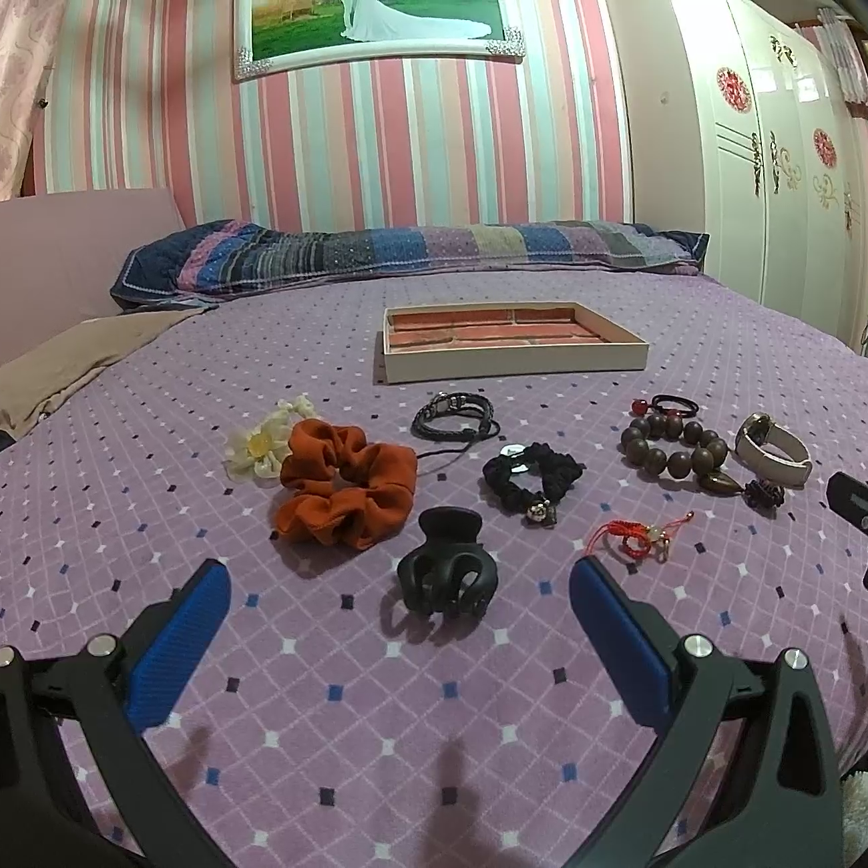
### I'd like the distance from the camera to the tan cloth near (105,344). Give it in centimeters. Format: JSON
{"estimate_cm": 74.8}

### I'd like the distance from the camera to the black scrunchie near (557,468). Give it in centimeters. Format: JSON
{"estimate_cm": 26.7}

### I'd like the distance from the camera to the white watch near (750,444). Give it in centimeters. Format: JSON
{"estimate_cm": 25.0}

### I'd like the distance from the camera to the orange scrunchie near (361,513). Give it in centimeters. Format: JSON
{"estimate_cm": 21.5}

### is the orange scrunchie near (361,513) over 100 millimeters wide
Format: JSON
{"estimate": false}

